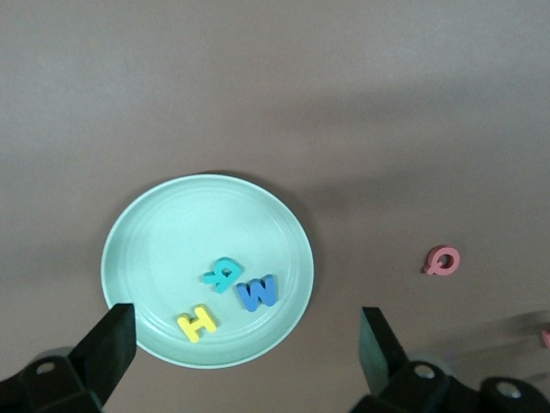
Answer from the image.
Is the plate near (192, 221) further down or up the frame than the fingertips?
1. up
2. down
1.
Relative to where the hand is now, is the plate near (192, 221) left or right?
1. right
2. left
2.
